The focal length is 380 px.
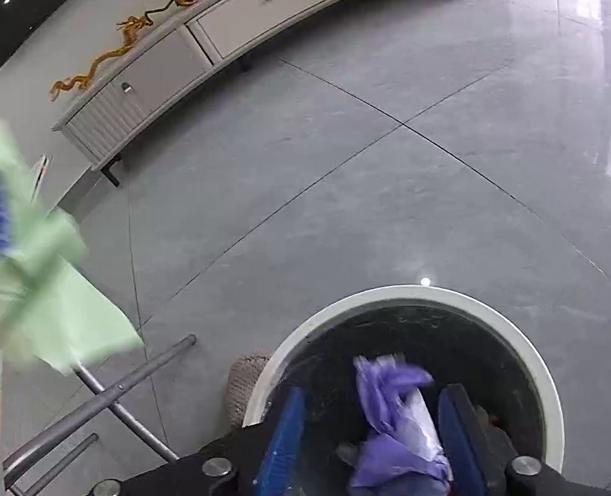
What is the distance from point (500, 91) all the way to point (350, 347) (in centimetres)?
79.1

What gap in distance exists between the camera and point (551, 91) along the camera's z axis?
727 millimetres

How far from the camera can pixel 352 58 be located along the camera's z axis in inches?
47.32

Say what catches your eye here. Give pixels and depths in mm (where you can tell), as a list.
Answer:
- round white-rimmed bin (554, 427): 189 mm
- green wrapper (15, 263)
- soft crumpled purple plastic bag (396, 442)

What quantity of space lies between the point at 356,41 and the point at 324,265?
3.315 ft

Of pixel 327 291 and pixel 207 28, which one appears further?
pixel 207 28

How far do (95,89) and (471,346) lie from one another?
1.518 meters

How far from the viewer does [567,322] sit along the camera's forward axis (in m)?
0.443

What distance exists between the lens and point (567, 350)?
16.61 inches

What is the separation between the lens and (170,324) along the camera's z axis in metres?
0.823

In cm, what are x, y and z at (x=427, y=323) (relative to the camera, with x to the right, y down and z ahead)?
(10.1, 6.3, 30.2)

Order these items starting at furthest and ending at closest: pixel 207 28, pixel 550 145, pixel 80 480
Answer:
pixel 207 28, pixel 80 480, pixel 550 145

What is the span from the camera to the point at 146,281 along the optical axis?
0.972 m

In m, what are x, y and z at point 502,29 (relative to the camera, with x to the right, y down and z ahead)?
(0.596, -0.747, 0.980)

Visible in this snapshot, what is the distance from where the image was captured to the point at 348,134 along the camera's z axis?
0.925 meters

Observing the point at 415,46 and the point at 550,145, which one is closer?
the point at 550,145

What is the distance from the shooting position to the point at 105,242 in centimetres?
125.5

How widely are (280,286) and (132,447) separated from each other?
48.4cm
